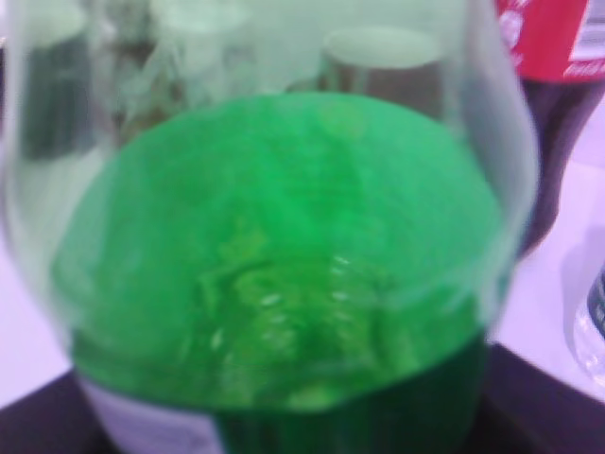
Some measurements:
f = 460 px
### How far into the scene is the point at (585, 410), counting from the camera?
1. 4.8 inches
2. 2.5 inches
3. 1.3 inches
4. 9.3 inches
2.

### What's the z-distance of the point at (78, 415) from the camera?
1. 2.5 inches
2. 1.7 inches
1.

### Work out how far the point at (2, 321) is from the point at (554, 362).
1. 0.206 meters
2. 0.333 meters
1.

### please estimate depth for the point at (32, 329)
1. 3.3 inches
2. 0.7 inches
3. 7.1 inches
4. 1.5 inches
3.

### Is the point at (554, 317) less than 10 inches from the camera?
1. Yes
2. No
1.

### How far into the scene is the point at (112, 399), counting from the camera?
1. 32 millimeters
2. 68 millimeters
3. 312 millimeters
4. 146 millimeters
2.

